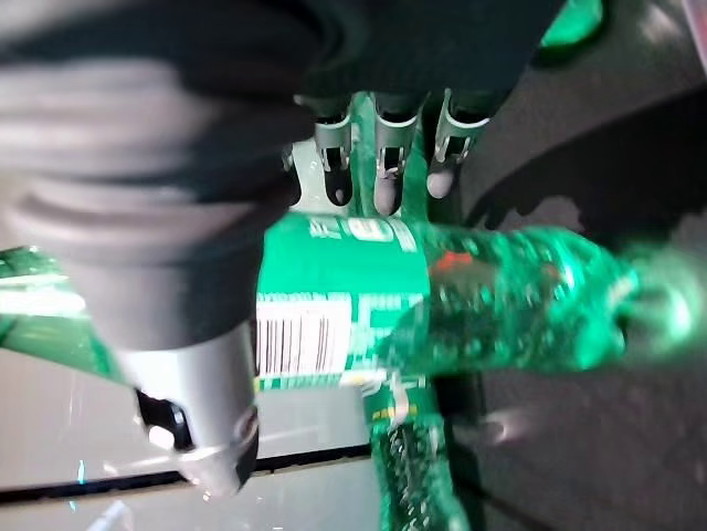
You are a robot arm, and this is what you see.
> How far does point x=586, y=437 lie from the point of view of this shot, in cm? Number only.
17.8
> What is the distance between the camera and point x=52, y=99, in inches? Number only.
1.5
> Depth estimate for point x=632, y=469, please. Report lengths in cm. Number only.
16.2
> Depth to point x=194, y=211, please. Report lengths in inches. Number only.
2.0
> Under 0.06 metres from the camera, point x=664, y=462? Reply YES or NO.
NO
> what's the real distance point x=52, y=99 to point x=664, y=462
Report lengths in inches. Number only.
9.1
